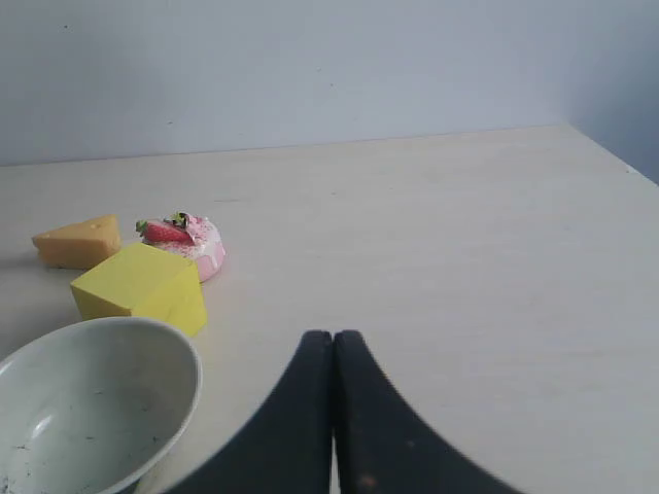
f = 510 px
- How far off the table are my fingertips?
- 179 millimeters
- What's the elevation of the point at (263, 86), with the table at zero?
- 83 millimeters
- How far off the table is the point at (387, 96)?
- 60 millimeters
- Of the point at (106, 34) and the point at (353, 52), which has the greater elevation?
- the point at (106, 34)
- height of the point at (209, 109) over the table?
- 57 millimeters
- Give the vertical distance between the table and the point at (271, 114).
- 46 millimeters
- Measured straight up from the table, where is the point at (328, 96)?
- 65 millimeters
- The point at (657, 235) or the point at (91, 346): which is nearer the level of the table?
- the point at (657, 235)
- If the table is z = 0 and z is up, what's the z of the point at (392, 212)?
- 0 millimeters
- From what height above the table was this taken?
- 272 millimeters
